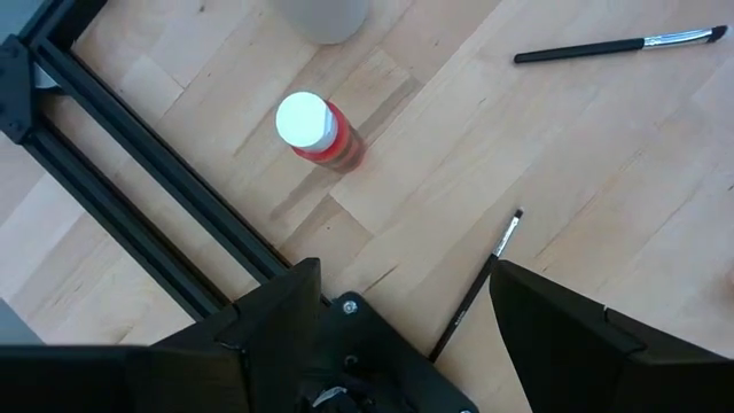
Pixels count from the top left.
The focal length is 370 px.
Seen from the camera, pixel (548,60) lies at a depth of 259 millimetres.
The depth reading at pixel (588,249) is 259 millimetres.
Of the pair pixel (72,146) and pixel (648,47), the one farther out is pixel (72,146).
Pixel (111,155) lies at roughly 298 millimetres from the camera.
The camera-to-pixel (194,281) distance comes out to 276 millimetres.
